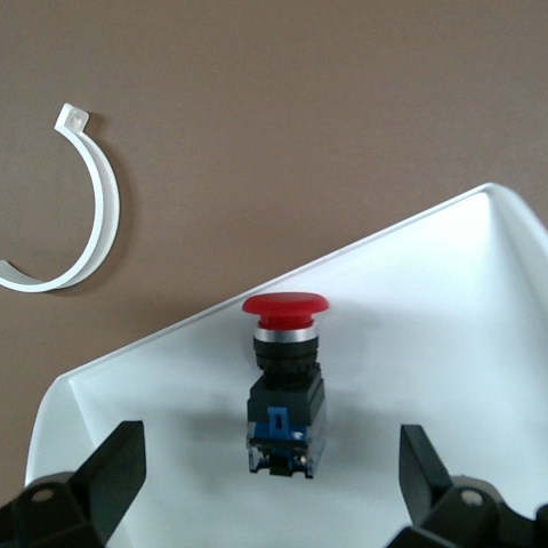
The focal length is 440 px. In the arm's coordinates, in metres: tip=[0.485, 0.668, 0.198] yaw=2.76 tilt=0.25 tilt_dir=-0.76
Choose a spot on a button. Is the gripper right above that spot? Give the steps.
Button: at (283, 377)
Spot straight below the gripper: (297, 408)
Gap right in the picture: about -0.009 m
Gap up in the picture: about 0.012 m
Picture right, in the arm's axes = (cos(yaw), sin(yaw)) = (cos(2.76), sin(2.76)) = (-0.928, 0.372)
Picture up, in the arm's axes = (-sin(yaw), cos(yaw)) = (-0.372, -0.928)
Move = gap right * picture right + gap up * picture up = -0.009 * (-0.928, 0.372) + 0.012 * (-0.372, -0.928) = (0.004, -0.014) m
Goal = tip + move = (0.485, 0.668) + (0.004, -0.014) = (0.489, 0.654) m
Length of the move = sqrt(0.004^2 + (-0.014)^2) = 0.015 m
Lined up (within 0.02 m)? 0.015 < 0.02, so yes
